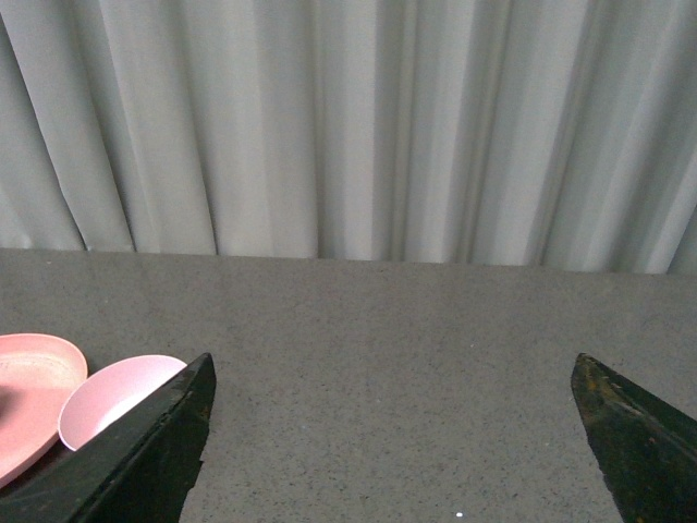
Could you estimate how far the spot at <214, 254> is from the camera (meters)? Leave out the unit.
0.760
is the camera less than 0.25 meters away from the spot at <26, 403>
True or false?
false
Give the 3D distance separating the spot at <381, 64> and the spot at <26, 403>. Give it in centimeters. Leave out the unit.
58.3
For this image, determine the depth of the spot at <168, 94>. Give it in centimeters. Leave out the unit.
59.9
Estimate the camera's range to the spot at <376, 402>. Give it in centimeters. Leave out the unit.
46.6
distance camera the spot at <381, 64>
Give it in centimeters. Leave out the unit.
58.3
